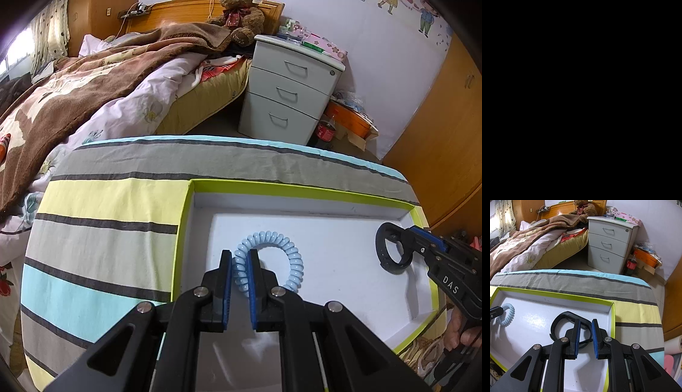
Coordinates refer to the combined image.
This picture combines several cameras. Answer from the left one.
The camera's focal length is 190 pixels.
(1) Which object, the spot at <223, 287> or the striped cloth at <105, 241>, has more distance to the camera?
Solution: striped cloth at <105, 241>
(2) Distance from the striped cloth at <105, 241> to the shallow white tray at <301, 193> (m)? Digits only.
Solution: 0.163
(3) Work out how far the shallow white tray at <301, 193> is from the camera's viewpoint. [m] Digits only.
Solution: 0.142
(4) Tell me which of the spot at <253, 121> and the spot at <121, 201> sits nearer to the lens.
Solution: spot at <121, 201>
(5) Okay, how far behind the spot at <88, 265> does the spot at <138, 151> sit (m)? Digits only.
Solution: 0.066
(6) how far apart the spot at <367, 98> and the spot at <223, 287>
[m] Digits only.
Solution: 1.355
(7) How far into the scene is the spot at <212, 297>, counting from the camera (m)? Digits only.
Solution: 0.076
